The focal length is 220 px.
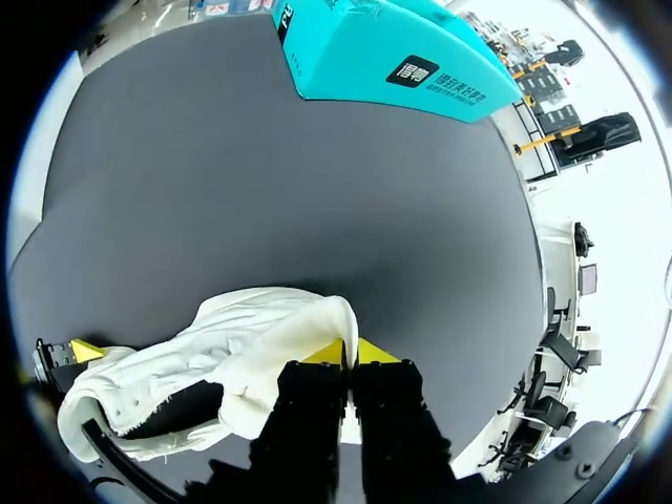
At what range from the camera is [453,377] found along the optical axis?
0.280 m

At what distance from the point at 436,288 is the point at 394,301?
0.071 meters

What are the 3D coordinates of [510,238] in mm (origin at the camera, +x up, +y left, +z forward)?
(43, -350, 393)

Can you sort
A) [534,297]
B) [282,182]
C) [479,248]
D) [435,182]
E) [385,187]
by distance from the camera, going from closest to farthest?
1. [282,182]
2. [385,187]
3. [435,182]
4. [479,248]
5. [534,297]

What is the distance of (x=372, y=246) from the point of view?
0.761 feet

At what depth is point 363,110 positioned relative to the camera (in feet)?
0.810

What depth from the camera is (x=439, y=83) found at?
0.220 meters

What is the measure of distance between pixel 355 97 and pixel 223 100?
165 millimetres

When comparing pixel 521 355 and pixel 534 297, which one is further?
pixel 534 297

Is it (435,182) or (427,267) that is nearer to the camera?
(427,267)

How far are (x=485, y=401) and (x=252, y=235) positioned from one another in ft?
1.689

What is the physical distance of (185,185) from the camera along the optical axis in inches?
6.02

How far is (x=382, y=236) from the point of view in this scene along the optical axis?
239 millimetres

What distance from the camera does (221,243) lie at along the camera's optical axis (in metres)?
0.167

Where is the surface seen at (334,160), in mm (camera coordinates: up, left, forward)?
(106, 19, 222)

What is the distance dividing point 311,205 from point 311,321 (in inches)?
4.77

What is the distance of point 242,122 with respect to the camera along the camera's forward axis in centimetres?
17.9

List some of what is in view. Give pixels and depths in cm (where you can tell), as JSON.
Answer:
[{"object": "shoe", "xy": [232, 347], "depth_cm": 13.5}, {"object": "table", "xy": [263, 190], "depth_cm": 18.7}, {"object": "teal box", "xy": [389, 54]}]
